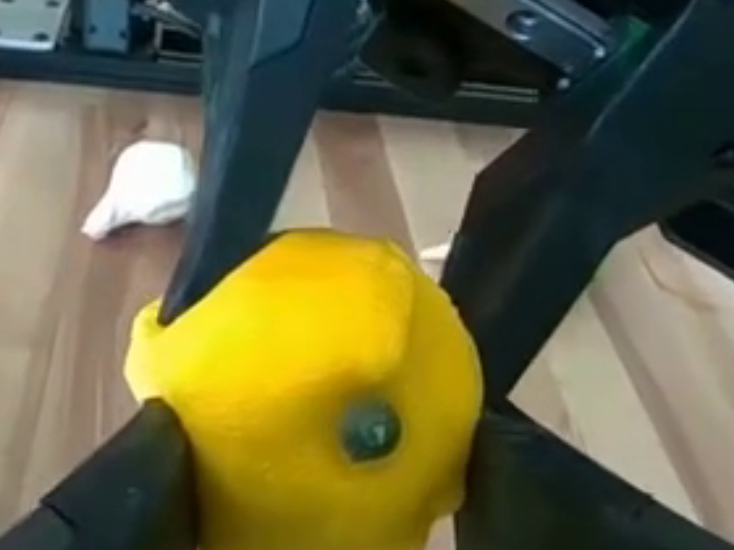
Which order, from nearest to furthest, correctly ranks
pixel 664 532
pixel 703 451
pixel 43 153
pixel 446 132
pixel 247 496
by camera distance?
pixel 664 532, pixel 247 496, pixel 703 451, pixel 43 153, pixel 446 132

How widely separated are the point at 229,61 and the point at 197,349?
0.045m

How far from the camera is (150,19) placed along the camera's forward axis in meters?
0.532

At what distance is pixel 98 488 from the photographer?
0.074m

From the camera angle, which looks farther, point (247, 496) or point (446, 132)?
point (446, 132)

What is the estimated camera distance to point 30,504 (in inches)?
11.37

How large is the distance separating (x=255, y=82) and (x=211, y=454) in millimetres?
51

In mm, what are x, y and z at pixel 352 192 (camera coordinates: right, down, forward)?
(-10, -47, 493)

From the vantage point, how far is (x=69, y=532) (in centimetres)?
6.5

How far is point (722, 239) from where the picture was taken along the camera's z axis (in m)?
0.185

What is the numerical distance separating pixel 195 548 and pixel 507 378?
4.9 centimetres

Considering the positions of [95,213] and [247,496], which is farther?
[95,213]

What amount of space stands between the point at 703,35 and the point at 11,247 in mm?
344

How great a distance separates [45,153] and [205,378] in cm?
40.7

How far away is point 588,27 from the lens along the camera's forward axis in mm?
147

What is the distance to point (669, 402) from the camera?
0.408 meters

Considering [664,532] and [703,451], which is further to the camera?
[703,451]

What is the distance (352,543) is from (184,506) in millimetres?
23

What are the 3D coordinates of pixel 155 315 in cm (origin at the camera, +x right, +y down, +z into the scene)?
(-2.8, 0.5, 11.1)

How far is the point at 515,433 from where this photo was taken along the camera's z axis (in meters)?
0.095

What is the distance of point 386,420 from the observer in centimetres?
9.5

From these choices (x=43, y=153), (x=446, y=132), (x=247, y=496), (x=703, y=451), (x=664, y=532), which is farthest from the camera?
(x=446, y=132)

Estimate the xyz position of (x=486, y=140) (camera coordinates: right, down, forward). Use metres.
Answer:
(0.076, -0.088, 0.575)
